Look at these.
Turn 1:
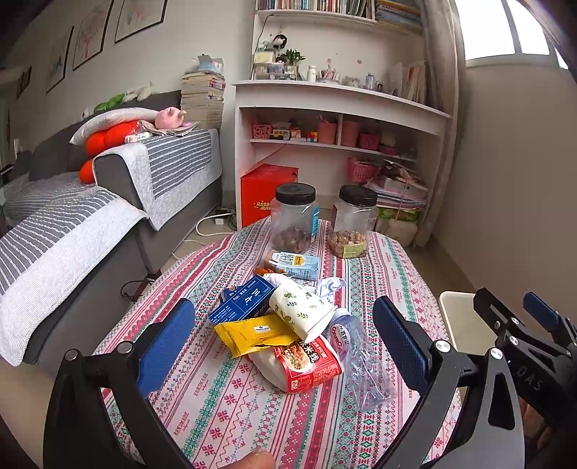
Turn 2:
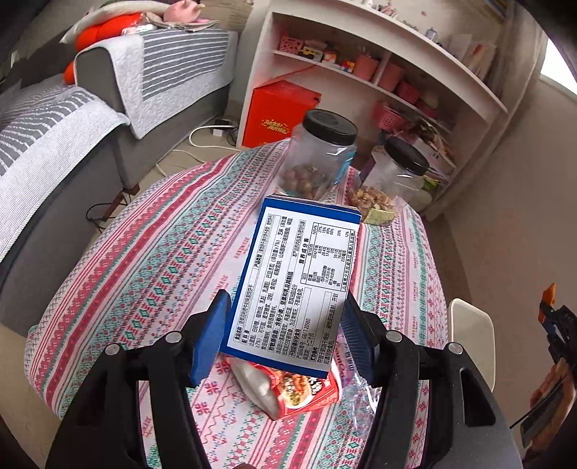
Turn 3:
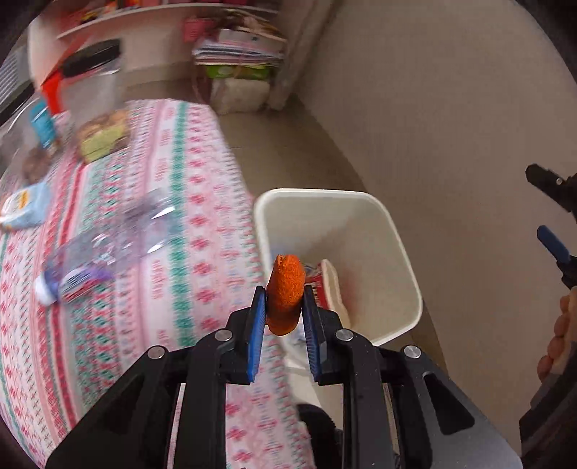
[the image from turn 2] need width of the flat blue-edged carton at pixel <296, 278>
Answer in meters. The width of the flat blue-edged carton at pixel <296, 278> is 0.054 m.
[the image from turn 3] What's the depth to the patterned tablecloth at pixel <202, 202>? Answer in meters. The patterned tablecloth at pixel <202, 202> has a depth from the camera of 0.256 m.
